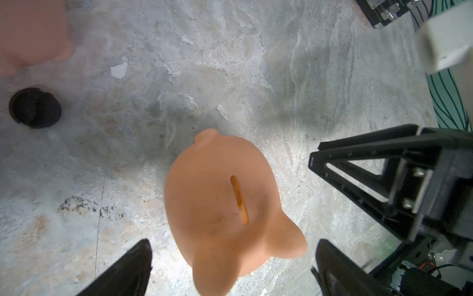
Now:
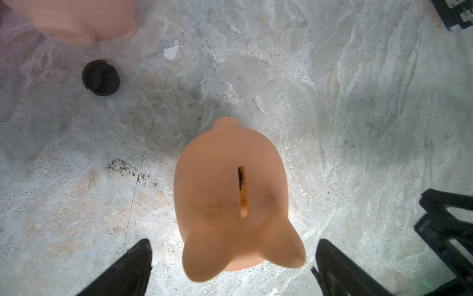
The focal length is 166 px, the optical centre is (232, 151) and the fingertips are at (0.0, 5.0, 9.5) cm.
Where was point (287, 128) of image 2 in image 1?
[253, 132]
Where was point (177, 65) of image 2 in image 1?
[128, 83]
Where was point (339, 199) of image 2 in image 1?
[309, 190]
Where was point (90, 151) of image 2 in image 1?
[34, 194]
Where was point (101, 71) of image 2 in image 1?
[35, 100]
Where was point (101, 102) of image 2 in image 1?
[40, 136]
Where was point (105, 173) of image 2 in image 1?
[57, 215]
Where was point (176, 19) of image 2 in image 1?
[120, 35]
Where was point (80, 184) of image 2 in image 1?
[25, 235]
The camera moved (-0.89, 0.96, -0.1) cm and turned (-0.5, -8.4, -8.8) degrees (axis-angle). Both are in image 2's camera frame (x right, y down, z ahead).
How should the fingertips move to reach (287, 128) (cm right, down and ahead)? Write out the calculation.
Match in image 1: (253, 132)
Lens distortion: small
With the camera's turn undone = (253, 132) rotated by (0.5, 8.4, 8.8) degrees = (281, 135)
Parallax in y = 135 - 128 = 7 px, too small to triangulate
Estimated depth ≈ 22.7 cm
Right of the camera ≈ 7.5 cm
Down from the camera ≈ -2.9 cm
Offset = (right, down, depth) - fingertips = (7.5, -2.9, 22.7) - (0.0, 5.0, 9.5) = (7.5, -7.9, 13.2) cm
Between the fingers? no
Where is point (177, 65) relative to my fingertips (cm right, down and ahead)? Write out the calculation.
Match in image 1: (128, 83)
Lens distortion: small
With the camera's turn undone = (128, 83) rotated by (0.5, 8.4, 8.8) degrees = (169, 74)
Parallax in y = 74 - 65 = 9 px, too small to triangulate
Estimated depth ≈ 20.3 cm
Right of the camera ≈ -6.9 cm
Down from the camera ≈ -9.8 cm
Offset = (right, down, depth) - fingertips = (-6.9, -9.8, 20.3) - (0.0, 5.0, 9.5) = (-6.9, -14.8, 10.8) cm
Between the fingers? no
